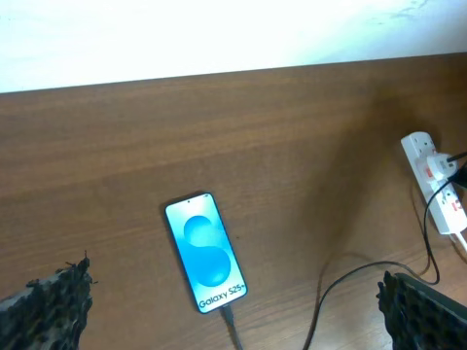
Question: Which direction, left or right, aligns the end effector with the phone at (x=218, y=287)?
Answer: For the phone at (x=218, y=287), it's left.

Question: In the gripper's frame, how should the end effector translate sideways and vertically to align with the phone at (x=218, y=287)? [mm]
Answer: You'd move 33 millimetres left and 262 millimetres down.

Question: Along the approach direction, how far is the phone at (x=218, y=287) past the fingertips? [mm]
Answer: 256 millimetres forward.

